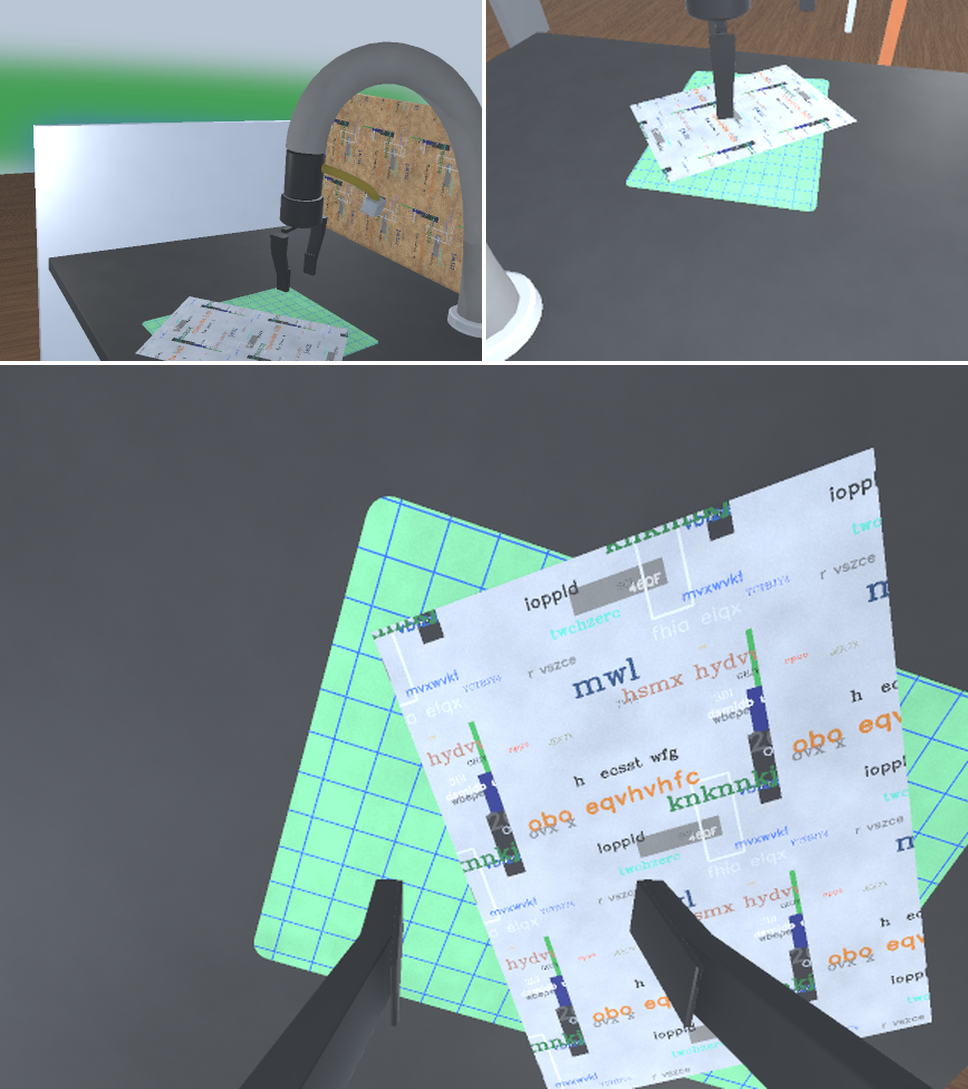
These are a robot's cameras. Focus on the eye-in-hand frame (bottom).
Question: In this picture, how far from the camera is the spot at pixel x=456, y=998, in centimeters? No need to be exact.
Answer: 28

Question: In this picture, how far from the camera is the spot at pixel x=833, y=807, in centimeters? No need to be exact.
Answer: 26

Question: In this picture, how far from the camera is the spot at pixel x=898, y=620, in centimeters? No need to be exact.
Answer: 23

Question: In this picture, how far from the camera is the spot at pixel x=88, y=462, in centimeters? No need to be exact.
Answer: 18

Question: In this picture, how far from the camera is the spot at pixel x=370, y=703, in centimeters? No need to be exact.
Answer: 22

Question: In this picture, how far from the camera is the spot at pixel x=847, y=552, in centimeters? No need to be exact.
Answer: 22

